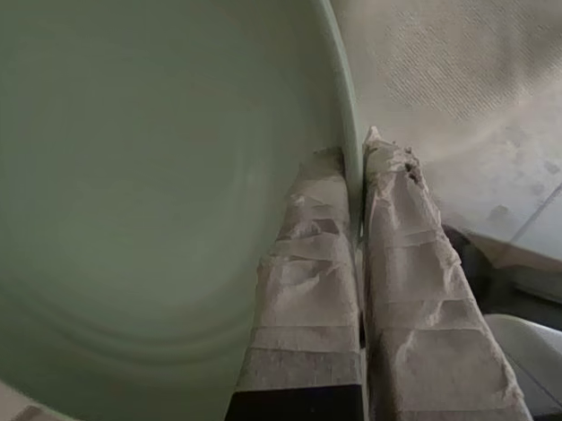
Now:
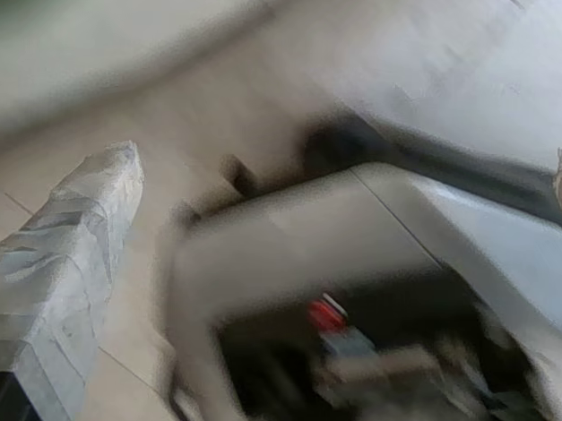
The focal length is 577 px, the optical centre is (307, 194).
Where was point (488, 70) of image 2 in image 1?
out of view
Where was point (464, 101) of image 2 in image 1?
out of view
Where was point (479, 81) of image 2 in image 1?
out of view
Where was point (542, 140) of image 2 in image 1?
out of view
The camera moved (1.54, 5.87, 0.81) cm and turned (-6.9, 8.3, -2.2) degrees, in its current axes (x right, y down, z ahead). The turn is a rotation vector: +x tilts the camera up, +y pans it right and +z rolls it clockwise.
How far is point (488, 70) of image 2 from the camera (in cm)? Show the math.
Same point in image 1: out of view, so can't triangulate
Depth by eye: about 61.3 cm
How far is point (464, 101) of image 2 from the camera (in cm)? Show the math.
Same point in image 1: out of view, so can't triangulate
Depth by eye: about 63.7 cm
